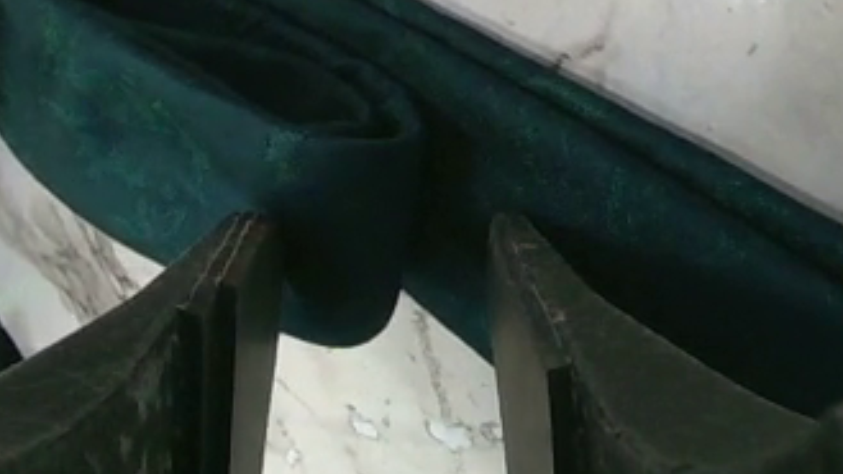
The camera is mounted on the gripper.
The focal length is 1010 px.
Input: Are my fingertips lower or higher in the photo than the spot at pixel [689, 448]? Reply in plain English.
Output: The fingertips are higher in the photo.
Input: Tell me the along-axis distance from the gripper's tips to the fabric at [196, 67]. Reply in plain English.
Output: For the fingertips to be even with the fabric at [196, 67], the arm must advance 1.0 in.
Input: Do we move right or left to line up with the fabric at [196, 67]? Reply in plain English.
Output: With respect to the fingers, the fabric at [196, 67] is located on the left.
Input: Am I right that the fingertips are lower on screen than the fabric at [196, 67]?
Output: Yes.
